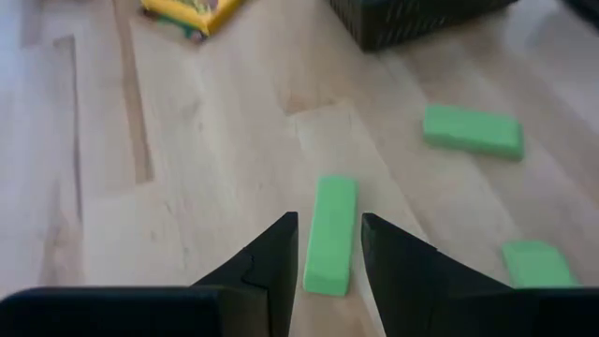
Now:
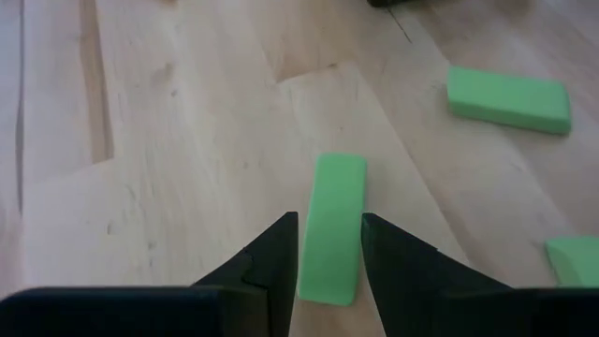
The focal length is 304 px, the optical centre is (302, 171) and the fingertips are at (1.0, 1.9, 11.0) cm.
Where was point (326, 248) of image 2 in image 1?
[326, 252]
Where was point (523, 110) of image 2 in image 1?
[484, 141]
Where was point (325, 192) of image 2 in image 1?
[324, 209]
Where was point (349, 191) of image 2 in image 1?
[344, 207]
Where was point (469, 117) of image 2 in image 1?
[442, 145]
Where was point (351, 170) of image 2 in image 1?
[345, 190]
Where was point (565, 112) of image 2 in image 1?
[517, 142]
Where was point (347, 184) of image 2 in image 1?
[342, 202]
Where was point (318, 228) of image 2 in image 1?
[320, 238]
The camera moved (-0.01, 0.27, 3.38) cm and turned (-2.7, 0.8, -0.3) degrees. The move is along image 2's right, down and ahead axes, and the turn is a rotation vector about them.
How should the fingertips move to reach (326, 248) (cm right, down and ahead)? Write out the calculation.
Match in image 1: (326, 252)
Lens distortion: small
With the camera's turn undone = (326, 252) rotated by (2.7, -0.8, 0.3) degrees = (321, 237)
Shift in y = 237 - 248 = -11 px
Pixels from centre = 237 - 171 = 66 px
Depth = (focal length * move down - pixels from centre * move ahead) / shift = (304 * 0.27 - 66 * 3.38) / (-11) = (82.08 - 223.08) / (-11) = -141 / (-11) = 12.8 cm
Right of the camera = (x - centre x) * depth / focal length = (326 - 302) * 12.8 / 304 = 1.0 cm
Down from the camera = (y - centre y) * depth / focal length = (248 - 171) * 12.8 / 304 = 3.2 cm
From the fingertips = (right, down, depth) - fingertips = (1.0, 3.2, 12.8) - (1.0, 1.9, 11.0) = (0.0, 1.3, 1.8) cm
Would the fingertips close on that exact spot? no
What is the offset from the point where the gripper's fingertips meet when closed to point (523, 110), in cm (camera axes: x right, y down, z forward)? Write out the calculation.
Match in image 1: (484, 141)
Lens distortion: small
With the camera's turn undone = (484, 141) rotated by (2.7, -0.8, 0.3) degrees = (479, 128)
Shift in x = 479 - 523 = -44 px
Pixels from centre = 479 - 302 = 177 px
Depth = (focal length * move right - pixels from centre * move ahead) / shift = (304 * (-0.01) - 177 * 3.38) / (-44) = (-3.04 - 598.26) / (-44) = -601.3 / (-44) = 13.7 cm
Right of the camera = (x - centre x) * depth / focal length = (523 - 302) * 13.7 / 304 = 10.0 cm
Down from the camera = (y - centre y) * depth / focal length = (110 - 171) * 13.7 / 304 = -2.7 cm
From the fingertips = (right, down, depth) - fingertips = (10.0, -2.7, 13.7) - (1.0, 1.9, 11.0) = (9.0, -4.6, 2.7) cm
Would the fingertips close on that exact spot? no
